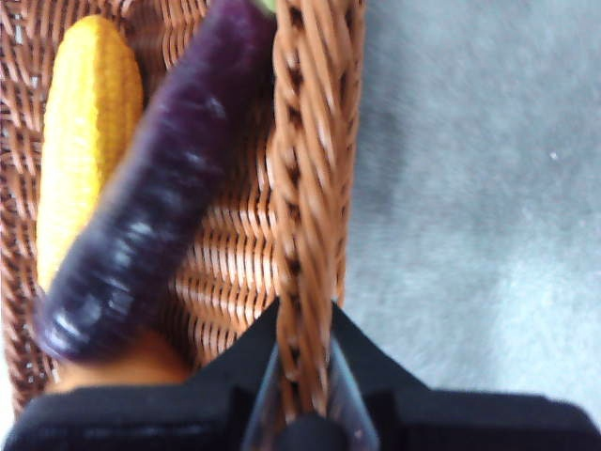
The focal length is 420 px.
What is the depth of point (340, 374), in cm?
8.9
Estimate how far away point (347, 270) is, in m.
0.19
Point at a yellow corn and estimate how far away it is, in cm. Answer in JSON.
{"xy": [85, 123], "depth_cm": 15.9}
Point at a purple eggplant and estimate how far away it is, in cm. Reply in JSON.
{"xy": [161, 197], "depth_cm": 13.5}
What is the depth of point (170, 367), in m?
0.16
